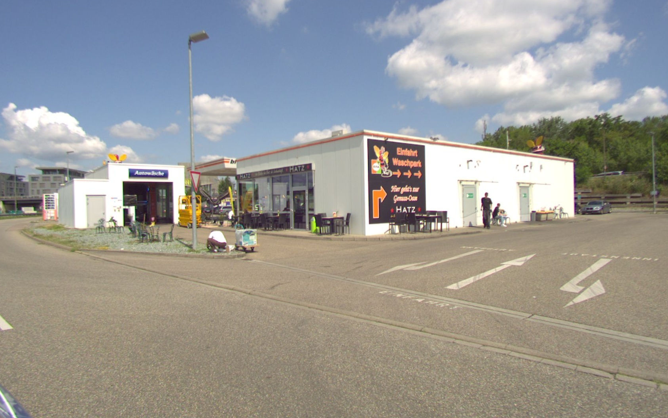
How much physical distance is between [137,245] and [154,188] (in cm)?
1981

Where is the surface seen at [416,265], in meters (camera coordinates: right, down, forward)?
(2.06, 1.37, 10.00)

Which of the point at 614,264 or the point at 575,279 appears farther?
the point at 614,264

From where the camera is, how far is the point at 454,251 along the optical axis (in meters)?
12.2

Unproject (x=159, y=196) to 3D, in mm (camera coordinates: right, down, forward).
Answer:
(-16506, -1176, 36495)

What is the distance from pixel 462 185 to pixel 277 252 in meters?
12.3

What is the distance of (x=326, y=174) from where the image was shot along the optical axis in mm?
18718

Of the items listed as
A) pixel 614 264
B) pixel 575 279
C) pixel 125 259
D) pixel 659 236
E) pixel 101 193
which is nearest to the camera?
pixel 575 279

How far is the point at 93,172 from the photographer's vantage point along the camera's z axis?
31656mm

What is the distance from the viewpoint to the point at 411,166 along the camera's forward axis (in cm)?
1886

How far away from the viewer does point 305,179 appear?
1988 centimetres

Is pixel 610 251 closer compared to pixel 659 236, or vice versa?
pixel 610 251

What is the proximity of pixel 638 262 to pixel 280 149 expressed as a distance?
1664cm

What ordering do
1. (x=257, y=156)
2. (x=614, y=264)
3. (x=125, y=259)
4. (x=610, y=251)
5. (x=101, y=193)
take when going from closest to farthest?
(x=614, y=264)
(x=610, y=251)
(x=125, y=259)
(x=257, y=156)
(x=101, y=193)

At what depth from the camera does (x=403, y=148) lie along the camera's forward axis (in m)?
18.4

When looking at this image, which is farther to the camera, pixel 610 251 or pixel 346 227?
pixel 346 227

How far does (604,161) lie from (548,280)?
71.0 metres

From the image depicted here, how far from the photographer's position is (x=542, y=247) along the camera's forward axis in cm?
1211

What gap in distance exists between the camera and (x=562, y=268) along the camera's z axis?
350 inches

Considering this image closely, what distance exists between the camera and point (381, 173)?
17.5 metres

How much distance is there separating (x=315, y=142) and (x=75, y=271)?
1208cm

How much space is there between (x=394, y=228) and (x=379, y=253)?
5.96 m

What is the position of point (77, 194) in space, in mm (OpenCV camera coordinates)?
(-17326, -925, 25890)
